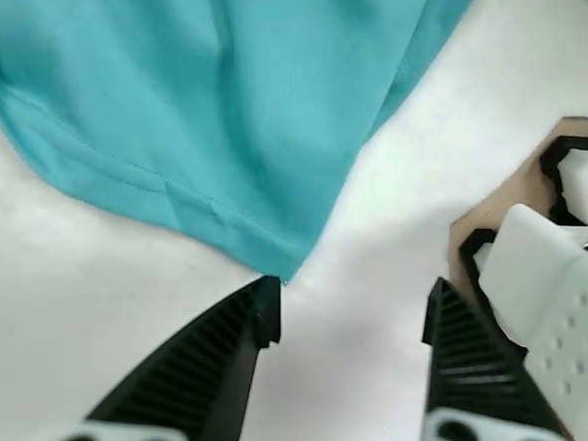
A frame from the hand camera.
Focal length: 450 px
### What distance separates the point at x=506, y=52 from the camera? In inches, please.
7.1 in.

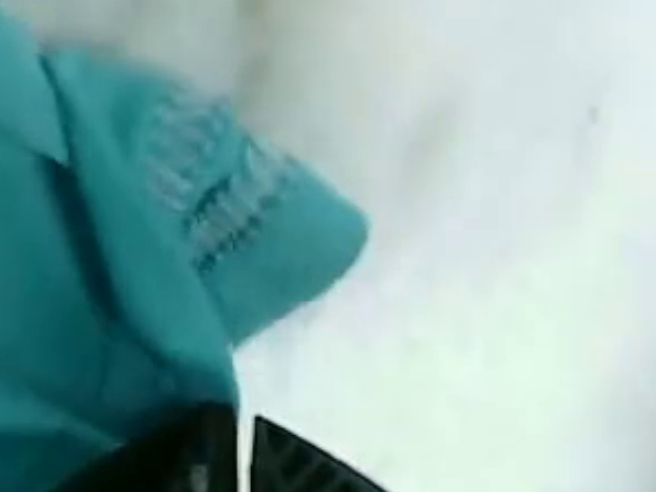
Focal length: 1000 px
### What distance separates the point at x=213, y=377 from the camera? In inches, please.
5.0 in.

